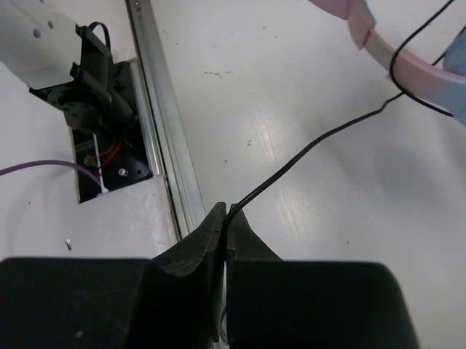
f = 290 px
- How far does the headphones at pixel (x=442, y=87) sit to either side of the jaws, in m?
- My estimate is 0.140 metres right.
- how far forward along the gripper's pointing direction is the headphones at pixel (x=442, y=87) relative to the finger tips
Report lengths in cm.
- 8.3 centimetres along the approach axis.
